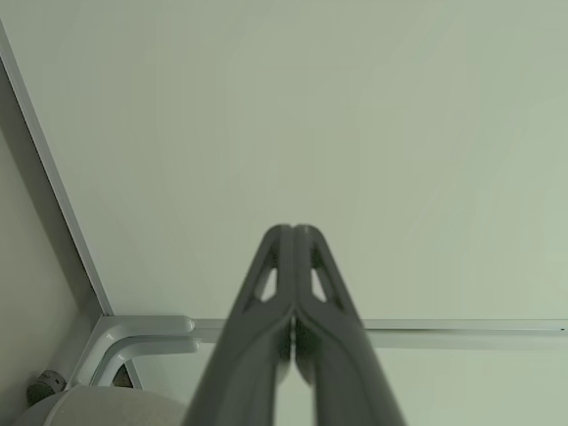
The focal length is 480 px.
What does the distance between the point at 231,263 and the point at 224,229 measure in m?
0.072

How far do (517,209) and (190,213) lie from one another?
511 millimetres

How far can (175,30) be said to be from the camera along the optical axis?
651mm

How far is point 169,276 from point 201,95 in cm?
34.1

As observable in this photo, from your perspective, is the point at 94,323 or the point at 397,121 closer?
the point at 397,121

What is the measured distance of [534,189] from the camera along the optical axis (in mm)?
689

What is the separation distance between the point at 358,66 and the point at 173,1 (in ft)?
0.843

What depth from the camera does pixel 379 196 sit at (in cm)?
72.9

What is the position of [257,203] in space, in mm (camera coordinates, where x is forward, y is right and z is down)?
(776, -42, -17)

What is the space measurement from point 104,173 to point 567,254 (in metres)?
0.740

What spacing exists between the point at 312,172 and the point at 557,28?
1.186ft

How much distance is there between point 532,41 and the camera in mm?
599

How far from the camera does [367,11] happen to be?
0.610 metres

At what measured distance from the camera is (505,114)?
64.7 centimetres

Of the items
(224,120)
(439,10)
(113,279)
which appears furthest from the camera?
(113,279)

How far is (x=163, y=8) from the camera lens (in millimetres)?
637

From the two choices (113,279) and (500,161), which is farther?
(113,279)

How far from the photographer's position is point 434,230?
2.429ft

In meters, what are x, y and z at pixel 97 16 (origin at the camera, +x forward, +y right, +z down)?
(0.643, -0.248, -0.263)

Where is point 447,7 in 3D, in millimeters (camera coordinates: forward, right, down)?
(594, 200, -252)

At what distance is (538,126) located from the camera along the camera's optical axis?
0.649 metres

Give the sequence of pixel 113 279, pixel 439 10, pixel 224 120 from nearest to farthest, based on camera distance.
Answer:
pixel 439 10
pixel 224 120
pixel 113 279

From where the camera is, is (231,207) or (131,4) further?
(231,207)
